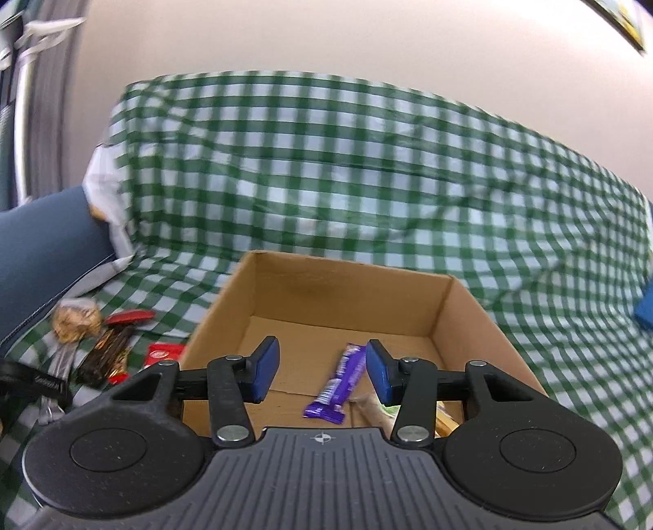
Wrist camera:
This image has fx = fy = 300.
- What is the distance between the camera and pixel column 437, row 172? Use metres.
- Approximately 0.587 metres
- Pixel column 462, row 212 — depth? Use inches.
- Approximately 23.6 inches
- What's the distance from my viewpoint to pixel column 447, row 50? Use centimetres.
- Approximately 60.7 centimetres
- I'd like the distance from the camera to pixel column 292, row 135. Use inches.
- Approximately 22.5 inches
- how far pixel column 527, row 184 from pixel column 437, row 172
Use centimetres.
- Approximately 24.9 centimetres
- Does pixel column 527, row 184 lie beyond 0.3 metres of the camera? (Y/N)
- Y
